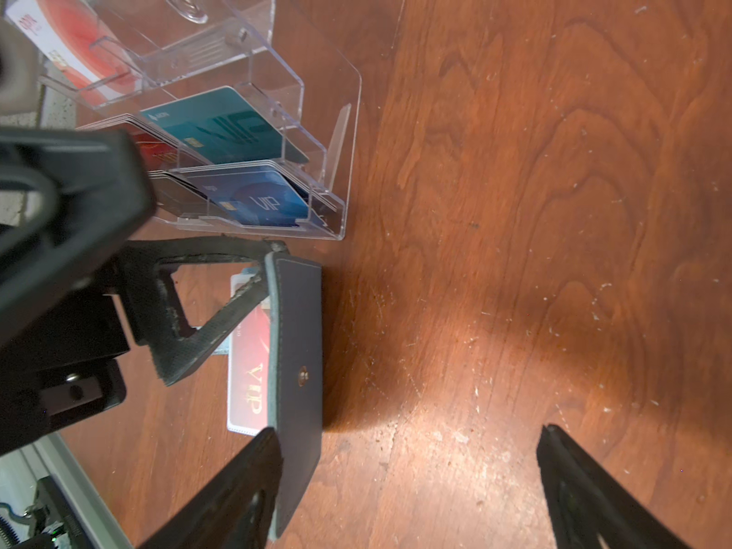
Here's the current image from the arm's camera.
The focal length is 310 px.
If a tool sweeps the red credit card seen at <247, 375> rightward in the camera image, does the red credit card seen at <247, 375> get closer to the red circle seen at <72, 61>? Answer: no
A crop window is centered on the red credit card seen at <247, 375>. To re-center it on the red circle seen at <72, 61>, which way should it slide, right or left? Answer: left
